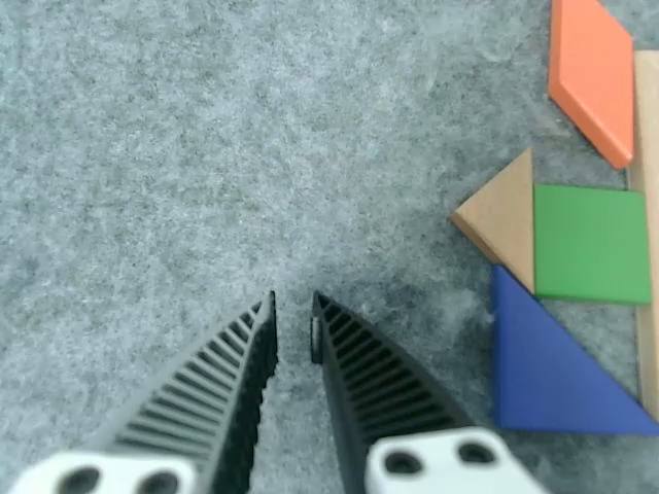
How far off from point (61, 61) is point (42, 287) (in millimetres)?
84

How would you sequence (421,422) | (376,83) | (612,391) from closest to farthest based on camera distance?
(421,422) < (612,391) < (376,83)

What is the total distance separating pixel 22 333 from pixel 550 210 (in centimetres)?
17.4

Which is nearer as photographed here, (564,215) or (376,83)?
(564,215)

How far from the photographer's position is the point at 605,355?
0.15 meters

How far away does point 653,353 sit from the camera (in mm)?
141

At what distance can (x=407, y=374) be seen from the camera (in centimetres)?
9.8

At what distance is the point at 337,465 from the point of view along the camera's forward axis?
0.14m

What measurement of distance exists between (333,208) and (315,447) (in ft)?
0.25

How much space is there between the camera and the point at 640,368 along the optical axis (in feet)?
0.48

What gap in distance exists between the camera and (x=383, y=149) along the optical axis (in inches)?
6.39

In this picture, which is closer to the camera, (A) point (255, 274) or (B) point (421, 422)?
(B) point (421, 422)

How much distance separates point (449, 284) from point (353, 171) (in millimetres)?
50

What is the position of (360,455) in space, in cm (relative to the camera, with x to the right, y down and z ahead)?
(0.6, 3.4, 7.7)

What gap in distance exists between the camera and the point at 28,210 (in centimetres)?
16.1

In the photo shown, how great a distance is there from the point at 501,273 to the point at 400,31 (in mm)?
96

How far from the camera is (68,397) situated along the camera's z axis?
14.7 centimetres

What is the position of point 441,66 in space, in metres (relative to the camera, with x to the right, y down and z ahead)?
(0.041, -0.066, 0.169)

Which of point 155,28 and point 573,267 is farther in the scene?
point 155,28

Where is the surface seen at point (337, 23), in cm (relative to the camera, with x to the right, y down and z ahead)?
(0.4, -8.4, 17.3)

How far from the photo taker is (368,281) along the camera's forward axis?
0.501 feet

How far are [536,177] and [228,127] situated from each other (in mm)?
109

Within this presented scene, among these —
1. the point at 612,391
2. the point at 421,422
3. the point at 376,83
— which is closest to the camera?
the point at 421,422
